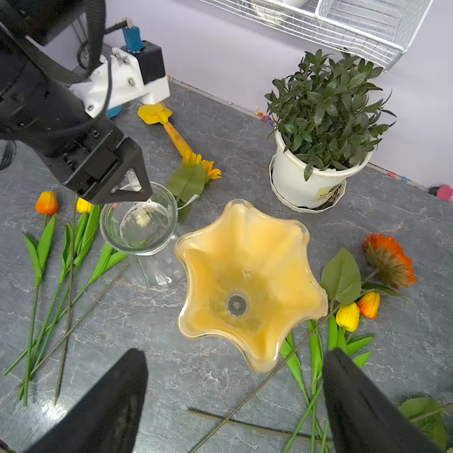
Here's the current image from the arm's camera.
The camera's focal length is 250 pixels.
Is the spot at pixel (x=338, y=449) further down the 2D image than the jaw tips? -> Yes.
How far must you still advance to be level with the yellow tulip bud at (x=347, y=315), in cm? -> 25.1 cm.
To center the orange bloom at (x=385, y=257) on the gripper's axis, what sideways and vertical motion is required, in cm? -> Right: 26.1 cm, then down: 16.1 cm.
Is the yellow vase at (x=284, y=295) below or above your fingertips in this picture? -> Above.
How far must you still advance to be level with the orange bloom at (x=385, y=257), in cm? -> 30.5 cm.
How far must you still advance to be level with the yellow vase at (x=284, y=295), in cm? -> 15.1 cm.
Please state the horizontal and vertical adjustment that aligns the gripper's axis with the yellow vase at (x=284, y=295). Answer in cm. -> Right: 5.5 cm, then down: 10.3 cm.
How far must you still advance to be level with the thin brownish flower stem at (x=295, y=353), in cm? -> 21.4 cm.
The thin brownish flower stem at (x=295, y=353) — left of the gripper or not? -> No.
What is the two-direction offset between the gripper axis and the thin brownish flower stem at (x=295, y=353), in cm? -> Right: 9.8 cm, then down: 27.1 cm.
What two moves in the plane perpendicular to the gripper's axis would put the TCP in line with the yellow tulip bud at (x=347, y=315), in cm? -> Right: 18.9 cm, then down: 23.3 cm.
